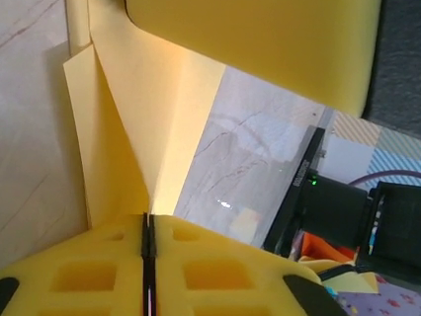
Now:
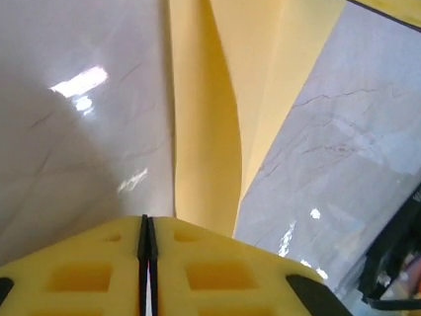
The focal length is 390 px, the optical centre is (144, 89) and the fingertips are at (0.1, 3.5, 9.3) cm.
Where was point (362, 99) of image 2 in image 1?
[252, 123]
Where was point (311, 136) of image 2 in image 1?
[215, 172]
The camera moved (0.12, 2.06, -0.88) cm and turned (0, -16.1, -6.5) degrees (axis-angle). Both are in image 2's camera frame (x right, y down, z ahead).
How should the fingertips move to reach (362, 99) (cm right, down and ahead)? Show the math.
Match in image 1: (252, 123)
Lens distortion: small
With the camera's turn undone = (252, 123) rotated by (0, 16.1, 6.5) degrees = (378, 148)
Shift in y = 148 - 99 = 49 px
Pixels from centre = 148 - 89 = 59 px
Depth = (focal length * move down - pixels from centre * move ahead) / shift = (390 * 2.06 - 59 * (-0.88)) / 49 = (803.4 - (-51.92)) / 49 = 855.32 / 49 = 17.5 cm
Right of the camera = (x - centre x) * depth / focal length = (362 - 144) * 17.5 / 390 = 9.8 cm
Down from the camera = (y - centre y) * depth / focal length = (99 - 89) * 17.5 / 390 = 0.4 cm
Offset = (right, down, depth) - fingertips = (9.8, 0.4, 17.5) - (0.1, 3.5, 9.3) = (9.7, -3.1, 8.2) cm
Between the fingers? no
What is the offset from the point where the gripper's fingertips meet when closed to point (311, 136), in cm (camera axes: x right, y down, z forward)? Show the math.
Match in image 1: (215, 172)
Lens distortion: small
With the camera's turn undone = (215, 172) rotated by (0, 16.1, 6.5) degrees = (326, 195)
Shift in y = 195 - 136 = 59 px
Pixels from centre = 195 - 89 = 106 px
Depth = (focal length * move down - pixels from centre * move ahead) / shift = (390 * 2.06 - 106 * (-0.88)) / 59 = (803.4 - (-93.28)) / 59 = 896.68 / 59 = 15.2 cm
Right of the camera = (x - centre x) * depth / focal length = (311 - 144) * 15.2 / 390 = 6.5 cm
Down from the camera = (y - centre y) * depth / focal length = (136 - 89) * 15.2 / 390 = 1.8 cm
Offset = (right, down, depth) - fingertips = (6.5, 1.8, 15.2) - (0.1, 3.5, 9.3) = (6.4, -1.7, 5.9) cm
Between the fingers? no
